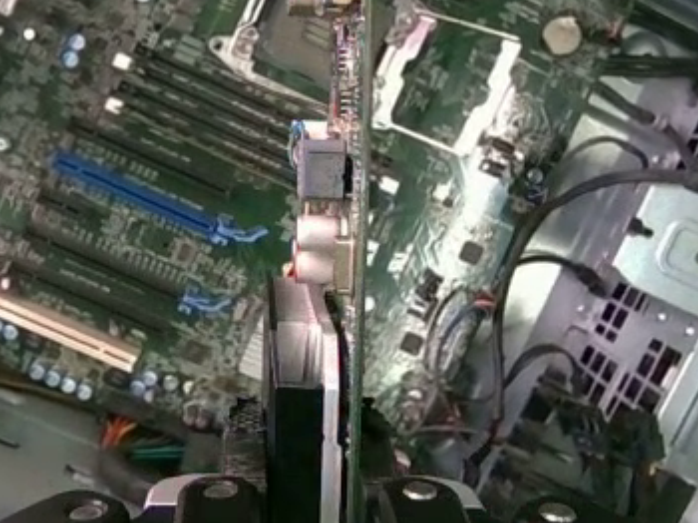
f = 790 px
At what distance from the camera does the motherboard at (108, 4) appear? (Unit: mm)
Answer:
Close to 382 mm.
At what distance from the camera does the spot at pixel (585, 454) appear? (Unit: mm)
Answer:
Close to 379 mm.
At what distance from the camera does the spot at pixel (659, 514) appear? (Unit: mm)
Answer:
Close to 383 mm.
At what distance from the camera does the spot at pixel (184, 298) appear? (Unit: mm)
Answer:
Close to 403 mm.
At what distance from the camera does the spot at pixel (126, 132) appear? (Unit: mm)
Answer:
Close to 395 mm.
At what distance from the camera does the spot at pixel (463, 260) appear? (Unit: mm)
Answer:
Close to 434 mm.
